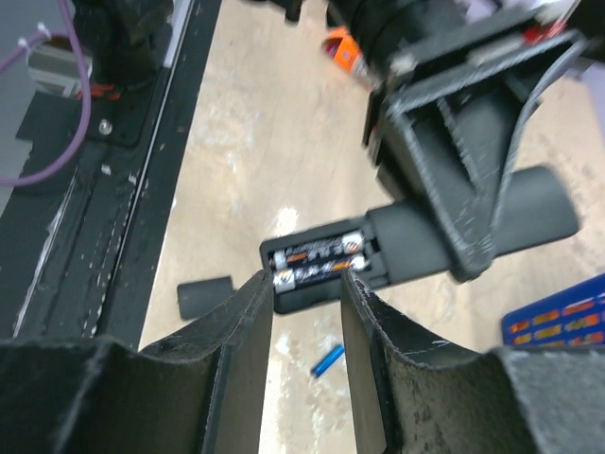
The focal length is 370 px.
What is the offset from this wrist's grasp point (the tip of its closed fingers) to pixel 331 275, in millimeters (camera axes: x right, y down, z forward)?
(11, 2, 22)

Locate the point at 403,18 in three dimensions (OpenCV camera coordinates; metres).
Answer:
(0.049, -0.112, 0.193)

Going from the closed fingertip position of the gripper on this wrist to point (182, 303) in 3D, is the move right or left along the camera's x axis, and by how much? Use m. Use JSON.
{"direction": "left", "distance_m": 0.126}

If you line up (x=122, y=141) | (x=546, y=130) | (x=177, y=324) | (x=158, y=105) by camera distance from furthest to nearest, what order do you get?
(x=546, y=130) → (x=158, y=105) → (x=122, y=141) → (x=177, y=324)

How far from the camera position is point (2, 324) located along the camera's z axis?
1.061ft

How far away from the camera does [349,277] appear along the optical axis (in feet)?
0.43

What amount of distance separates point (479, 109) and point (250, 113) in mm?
358

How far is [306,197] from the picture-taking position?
0.46 metres

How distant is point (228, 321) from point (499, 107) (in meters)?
0.17

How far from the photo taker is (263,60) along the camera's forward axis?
1.720ft

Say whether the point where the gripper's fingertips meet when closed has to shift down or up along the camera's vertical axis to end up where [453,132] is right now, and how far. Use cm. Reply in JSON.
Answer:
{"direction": "up", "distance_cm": 6.3}

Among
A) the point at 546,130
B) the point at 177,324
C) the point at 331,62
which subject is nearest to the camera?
the point at 177,324

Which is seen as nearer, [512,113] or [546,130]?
[512,113]

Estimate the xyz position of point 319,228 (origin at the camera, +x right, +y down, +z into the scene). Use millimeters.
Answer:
(4, -2, 178)

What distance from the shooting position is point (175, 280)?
384 millimetres

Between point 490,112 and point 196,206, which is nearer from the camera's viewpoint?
point 490,112

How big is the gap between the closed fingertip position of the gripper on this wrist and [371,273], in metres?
0.04

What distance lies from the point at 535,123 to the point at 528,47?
0.55 m

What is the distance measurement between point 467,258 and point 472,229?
0.044 feet

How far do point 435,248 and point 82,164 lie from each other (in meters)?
0.39

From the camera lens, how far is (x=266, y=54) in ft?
1.74

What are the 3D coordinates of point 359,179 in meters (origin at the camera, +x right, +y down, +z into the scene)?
(0.066, -0.071, 0.492)

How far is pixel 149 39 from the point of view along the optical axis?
445 mm

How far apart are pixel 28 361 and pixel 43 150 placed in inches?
17.67

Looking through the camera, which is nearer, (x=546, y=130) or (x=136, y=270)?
(x=136, y=270)

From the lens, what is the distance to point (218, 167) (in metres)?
0.44

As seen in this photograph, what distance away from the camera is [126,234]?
1.270ft
